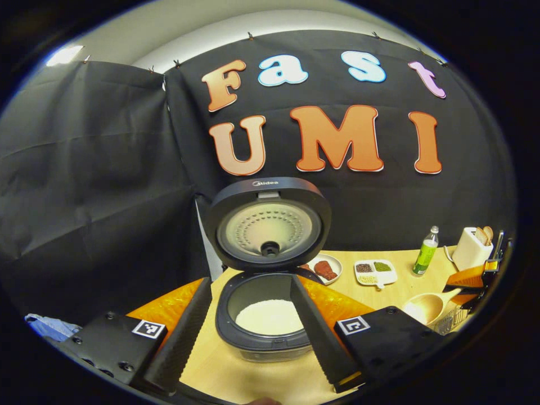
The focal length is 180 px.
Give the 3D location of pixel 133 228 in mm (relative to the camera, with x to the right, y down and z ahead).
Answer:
(-590, 126, 613)

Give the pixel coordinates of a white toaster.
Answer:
(469, 248)

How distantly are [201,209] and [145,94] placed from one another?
3.147 ft

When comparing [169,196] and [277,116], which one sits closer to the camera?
[277,116]

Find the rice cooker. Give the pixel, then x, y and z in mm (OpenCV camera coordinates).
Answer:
[259, 336], at (-6, 249, 219)

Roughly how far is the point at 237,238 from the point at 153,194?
662 millimetres

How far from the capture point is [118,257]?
1.680 feet

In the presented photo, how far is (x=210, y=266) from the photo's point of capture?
131.1cm

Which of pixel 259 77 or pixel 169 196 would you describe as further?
pixel 169 196

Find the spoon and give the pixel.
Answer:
(426, 306)

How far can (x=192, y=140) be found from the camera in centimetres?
97.4

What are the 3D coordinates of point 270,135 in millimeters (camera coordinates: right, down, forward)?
(9, -344, 769)

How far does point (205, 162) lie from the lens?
1020 millimetres

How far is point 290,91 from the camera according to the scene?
664 mm

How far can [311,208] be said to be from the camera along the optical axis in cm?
29.8

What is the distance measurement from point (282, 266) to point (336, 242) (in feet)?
1.506

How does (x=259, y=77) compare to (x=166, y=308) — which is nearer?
(x=166, y=308)

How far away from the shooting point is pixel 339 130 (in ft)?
2.072

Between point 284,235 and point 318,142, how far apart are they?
50.7 cm

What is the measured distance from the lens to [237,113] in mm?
801
